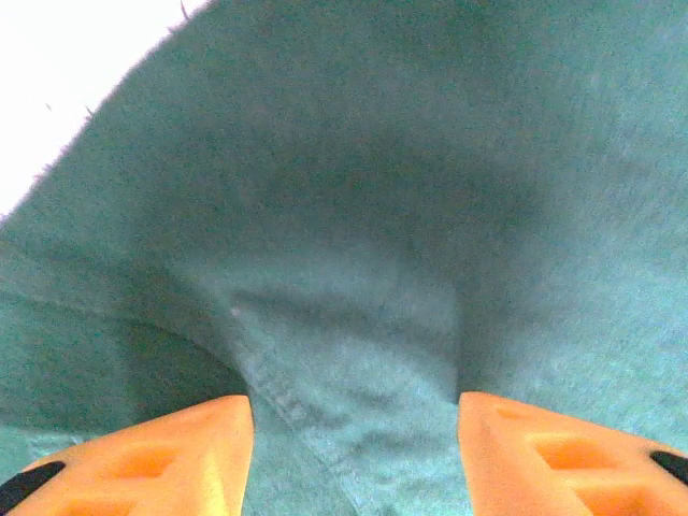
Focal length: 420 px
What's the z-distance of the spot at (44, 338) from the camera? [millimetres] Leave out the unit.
88
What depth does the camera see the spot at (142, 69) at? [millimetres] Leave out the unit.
76
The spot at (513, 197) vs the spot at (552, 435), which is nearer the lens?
spot at (552, 435)
